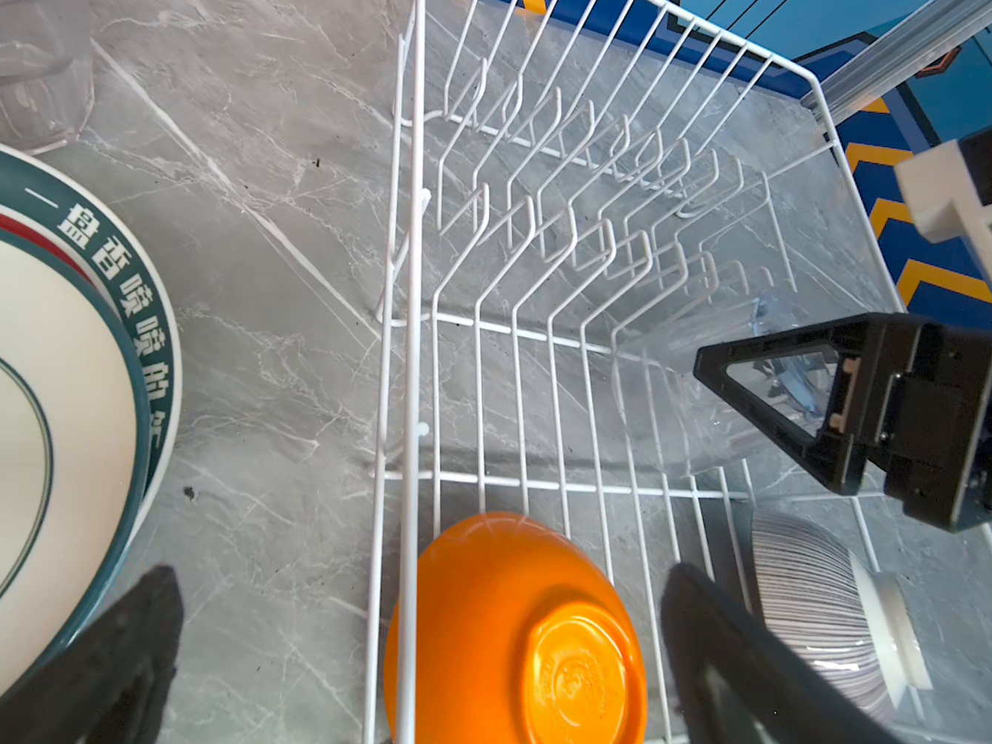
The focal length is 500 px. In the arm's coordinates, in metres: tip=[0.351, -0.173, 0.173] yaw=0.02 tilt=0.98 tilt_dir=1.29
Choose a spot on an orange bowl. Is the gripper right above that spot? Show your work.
Orange bowl: pixel (517, 643)
Going straight down, the gripper lands at: (281, 581)
Gap right in the picture ≈ 0.074 m
Gap up in the picture ≈ -0.018 m
Picture right, in the arm's axes = (cos(yaw), sin(yaw)) = (cos(0.02), sin(0.02)) = (1.000, 0.020)
Picture up, in the arm's axes = (-sin(yaw), cos(yaw)) = (-0.020, 1.000)
Move = gap right × picture right + gap up × picture up = 0.074 × (1.000, 0.020) + (-0.018) × (-0.020, 1.000) = (0.074, -0.017) m
Target = tip + move = (0.351, -0.173) + (0.074, -0.017) = (0.425, -0.190) m
Distance to move = √(0.074² + (-0.017)²) = 0.076 m
Lined up (within 0.02 m)? 0.076 ≥ 0.02, so no
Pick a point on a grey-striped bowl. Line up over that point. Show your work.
Grey-striped bowl: pixel (808, 604)
Going straight down, the gripper lands at: (281, 581)
Gap right in the picture ≈ 0.251 m
Gap up in the picture ≈ -0.013 m
Picture right, in the arm's axes = (cos(yaw), sin(yaw)) = (cos(0.02), sin(0.02)) = (1.000, 0.020)
Picture up, in the arm's axes = (-sin(yaw), cos(yaw)) = (-0.020, 1.000)
Move = gap right × picture right + gap up × picture up = 0.251 × (1.000, 0.020) + (-0.013) × (-0.020, 1.000) = (0.251, -0.008) m
Target = tip + move = (0.351, -0.173) + (0.251, -0.008) = (0.602, -0.181) m
Distance to move = √(0.251² + (-0.008)²) = 0.251 m
Lined up already (within 0.02 m)? 0.251 ≥ 0.02, so no
